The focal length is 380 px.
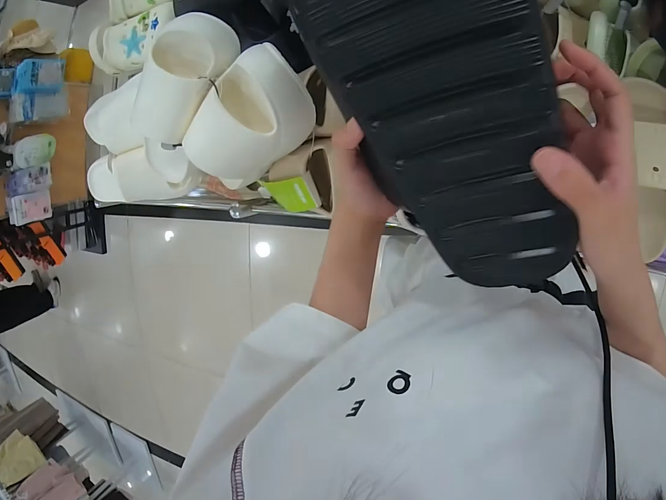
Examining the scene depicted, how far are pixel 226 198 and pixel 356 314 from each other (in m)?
0.399

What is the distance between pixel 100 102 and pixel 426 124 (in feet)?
1.968

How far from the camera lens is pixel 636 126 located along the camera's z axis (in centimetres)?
28.7

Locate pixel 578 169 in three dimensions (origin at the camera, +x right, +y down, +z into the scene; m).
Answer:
(0.109, -0.039, 0.140)

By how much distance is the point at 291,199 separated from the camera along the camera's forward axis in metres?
0.500

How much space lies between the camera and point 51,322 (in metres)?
2.358

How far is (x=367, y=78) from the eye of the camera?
0.543 feet

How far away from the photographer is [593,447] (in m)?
0.148

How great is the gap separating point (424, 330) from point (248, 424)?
131 mm

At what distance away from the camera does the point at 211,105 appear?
360mm

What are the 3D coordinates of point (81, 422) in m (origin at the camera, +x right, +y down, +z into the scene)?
(-2.089, 1.328, 2.287)

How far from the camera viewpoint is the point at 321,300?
0.351 m

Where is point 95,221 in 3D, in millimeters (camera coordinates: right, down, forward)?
(-1345, -186, 1799)

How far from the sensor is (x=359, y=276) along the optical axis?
345 millimetres

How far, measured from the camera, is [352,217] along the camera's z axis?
332mm
